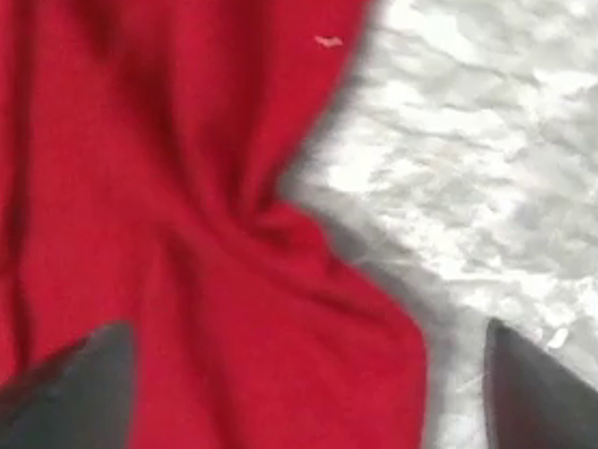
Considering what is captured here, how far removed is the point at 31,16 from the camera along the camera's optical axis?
30.3 centimetres

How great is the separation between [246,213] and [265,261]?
0.017 metres

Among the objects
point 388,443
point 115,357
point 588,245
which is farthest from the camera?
point 388,443

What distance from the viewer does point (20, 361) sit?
13.04 inches

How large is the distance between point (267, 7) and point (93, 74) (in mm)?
68

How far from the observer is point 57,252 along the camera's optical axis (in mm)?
318

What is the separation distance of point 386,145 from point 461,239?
4.0 cm

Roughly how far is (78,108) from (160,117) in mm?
33

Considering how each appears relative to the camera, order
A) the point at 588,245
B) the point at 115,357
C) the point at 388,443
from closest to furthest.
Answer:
1. the point at 115,357
2. the point at 588,245
3. the point at 388,443

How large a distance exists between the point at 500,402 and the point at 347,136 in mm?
164

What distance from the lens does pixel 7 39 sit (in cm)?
30.7

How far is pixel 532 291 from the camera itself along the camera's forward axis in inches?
10.89

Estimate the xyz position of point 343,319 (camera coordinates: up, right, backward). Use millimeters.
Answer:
(-32, 15, -287)

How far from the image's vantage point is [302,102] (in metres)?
0.278

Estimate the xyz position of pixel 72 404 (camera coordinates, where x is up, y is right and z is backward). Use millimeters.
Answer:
(-25, -31, -116)

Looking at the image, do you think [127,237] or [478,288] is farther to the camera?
[127,237]

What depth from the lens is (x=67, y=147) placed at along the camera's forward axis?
0.308 meters

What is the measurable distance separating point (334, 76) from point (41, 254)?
13.0cm

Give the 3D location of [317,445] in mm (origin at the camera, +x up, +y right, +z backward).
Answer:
(-79, 7, -302)

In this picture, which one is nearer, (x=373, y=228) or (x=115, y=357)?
(x=115, y=357)

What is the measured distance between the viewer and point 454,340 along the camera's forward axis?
28.7 cm

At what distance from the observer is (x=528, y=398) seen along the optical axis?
0.363 ft

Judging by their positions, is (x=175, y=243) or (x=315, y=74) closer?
(x=315, y=74)
